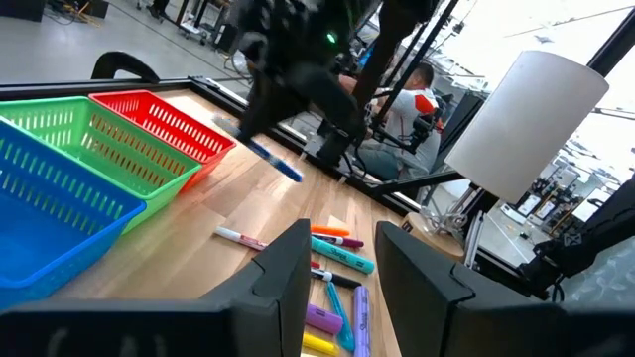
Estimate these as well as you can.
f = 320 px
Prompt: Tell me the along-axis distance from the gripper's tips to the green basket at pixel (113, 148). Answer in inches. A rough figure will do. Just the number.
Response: 10

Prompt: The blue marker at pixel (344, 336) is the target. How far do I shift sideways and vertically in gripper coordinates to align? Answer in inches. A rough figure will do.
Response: right: 1, down: 8

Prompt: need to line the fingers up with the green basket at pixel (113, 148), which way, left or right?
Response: left

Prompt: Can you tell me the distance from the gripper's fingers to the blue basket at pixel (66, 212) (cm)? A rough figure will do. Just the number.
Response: 27

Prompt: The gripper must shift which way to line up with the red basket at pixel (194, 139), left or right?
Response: left

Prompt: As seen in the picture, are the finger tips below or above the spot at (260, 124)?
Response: below

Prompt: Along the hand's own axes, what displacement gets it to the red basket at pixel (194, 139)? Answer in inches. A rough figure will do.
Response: left: 8, down: 2, forward: 14

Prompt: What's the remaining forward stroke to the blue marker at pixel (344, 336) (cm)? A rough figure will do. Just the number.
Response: 16

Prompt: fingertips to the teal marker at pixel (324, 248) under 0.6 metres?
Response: yep

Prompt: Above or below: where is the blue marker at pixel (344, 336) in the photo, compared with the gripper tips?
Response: below

